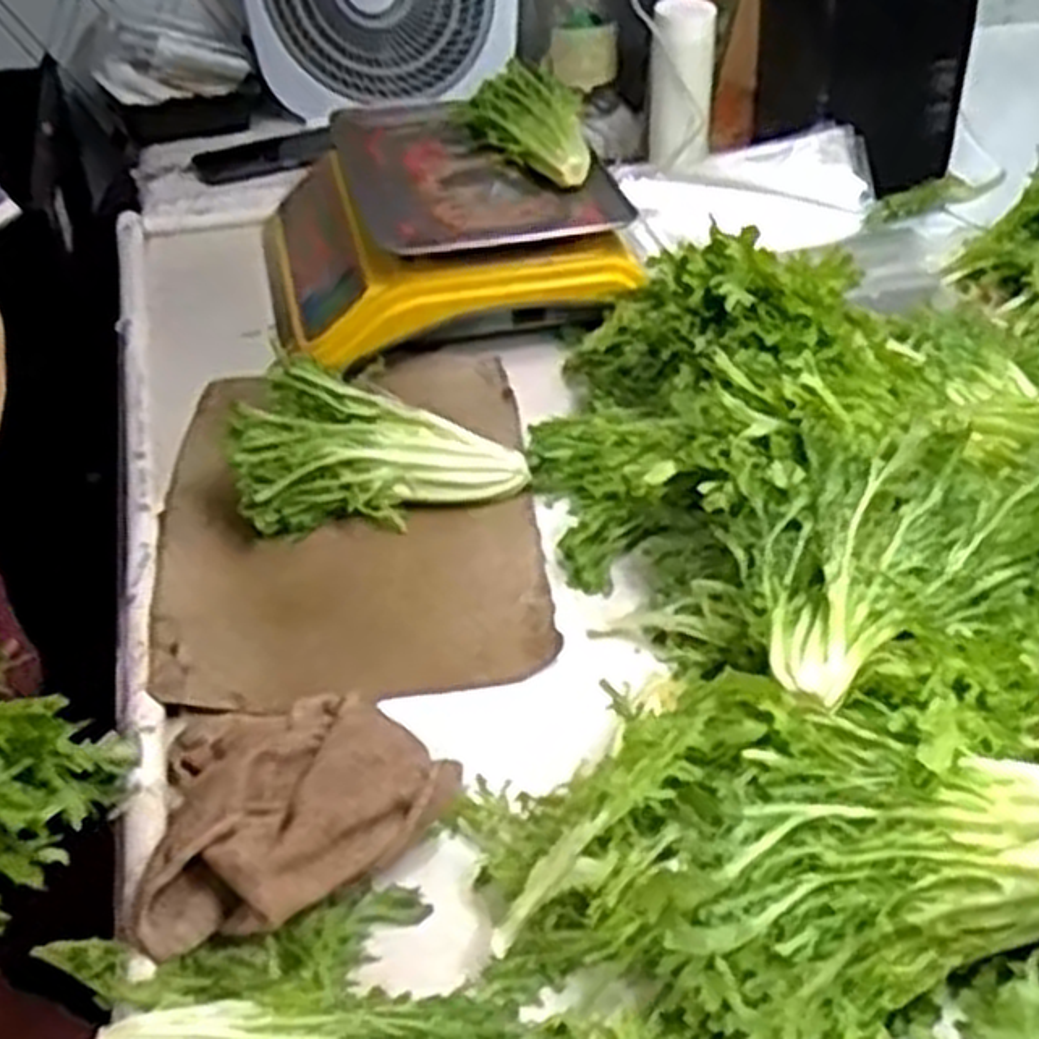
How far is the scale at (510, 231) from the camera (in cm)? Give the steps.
Opposite edges: (269, 289), (630, 200)
True size ≈ 36.2 cm
Size in pixels = √((630 - 269)² + (289 - 200)²) = 372 px
Focal length ≈ 1250 px
Distance = focal length · true size / size in pixels = 1250 · 36.2 / 372 = 121.6 cm
